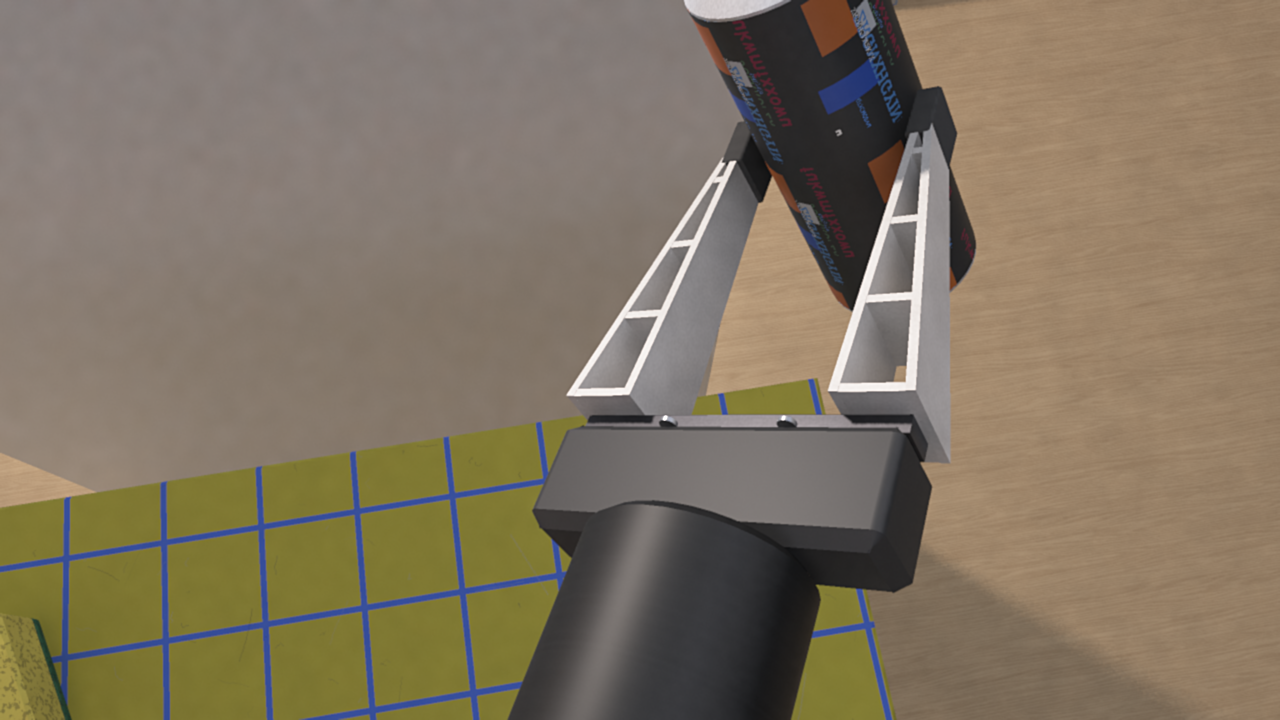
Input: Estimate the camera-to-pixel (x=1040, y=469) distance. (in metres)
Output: 1.43 m.
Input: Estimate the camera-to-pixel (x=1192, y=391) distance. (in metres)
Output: 1.46 m.
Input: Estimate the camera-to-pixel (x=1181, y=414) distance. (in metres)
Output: 1.45 m.
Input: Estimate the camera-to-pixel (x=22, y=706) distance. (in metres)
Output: 0.52 m.
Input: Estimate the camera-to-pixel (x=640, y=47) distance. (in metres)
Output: 0.61 m.
